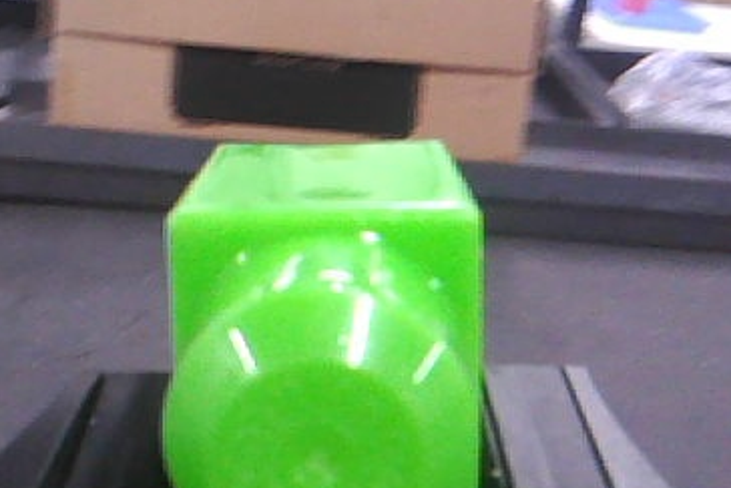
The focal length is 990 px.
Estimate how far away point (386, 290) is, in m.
0.09
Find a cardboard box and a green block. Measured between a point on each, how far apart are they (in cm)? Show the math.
Cardboard box: pixel (237, 25), depth ≈ 91.8 cm
Green block: pixel (322, 422), depth ≈ 8.6 cm
Difference in the image plane ≈ 15.9 cm
Depth difference = 91.8 − 8.6 = 83.2 cm
Distance = √(difference in the image plane² + depth difference²) = √(15.9² + 83.2²) = 84.7 cm
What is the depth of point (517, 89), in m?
0.95
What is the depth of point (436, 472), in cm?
8.8
